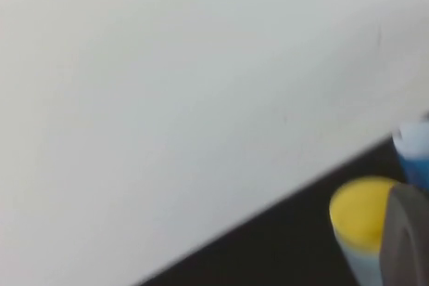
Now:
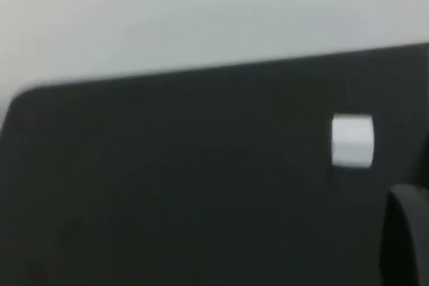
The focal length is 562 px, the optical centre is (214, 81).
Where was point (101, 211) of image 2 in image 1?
out of view
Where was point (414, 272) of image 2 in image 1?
on the gripper
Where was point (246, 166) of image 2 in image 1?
out of view
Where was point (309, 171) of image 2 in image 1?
out of view
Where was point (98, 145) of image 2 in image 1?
out of view
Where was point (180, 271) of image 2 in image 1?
out of view
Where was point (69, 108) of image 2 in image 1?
out of view
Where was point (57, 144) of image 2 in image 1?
out of view
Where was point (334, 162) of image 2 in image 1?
out of view
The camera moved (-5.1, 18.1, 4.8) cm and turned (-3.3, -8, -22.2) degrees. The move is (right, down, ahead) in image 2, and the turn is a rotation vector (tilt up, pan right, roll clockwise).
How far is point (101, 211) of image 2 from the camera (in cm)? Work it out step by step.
Match in image 1: out of view, so can't triangulate
Depth ≈ 46.4 cm
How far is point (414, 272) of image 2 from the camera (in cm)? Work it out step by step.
Match in image 1: it moves with the camera, so can't triangulate
Depth ≈ 8.9 cm
